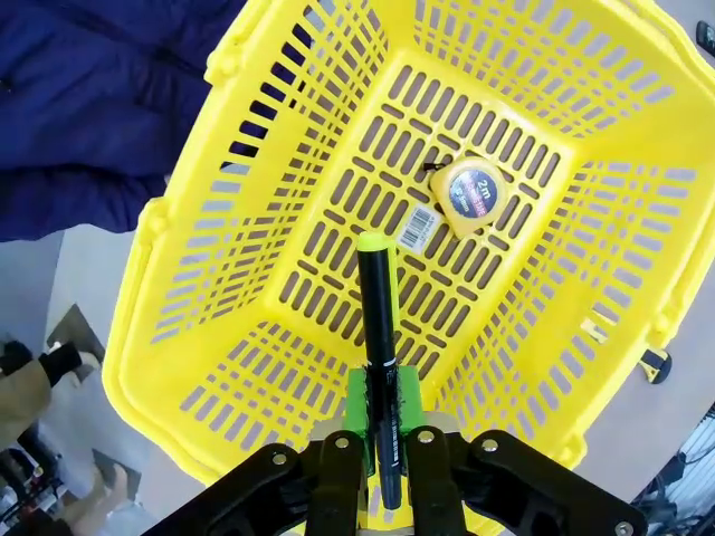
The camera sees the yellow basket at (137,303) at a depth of twenty centimetres.
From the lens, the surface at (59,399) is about one hundred sixty-seven centimetres away.
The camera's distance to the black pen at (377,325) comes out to thirteen centimetres.
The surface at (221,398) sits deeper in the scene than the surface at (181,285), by four centimetres.
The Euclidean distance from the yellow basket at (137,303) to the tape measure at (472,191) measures twenty-six centimetres.
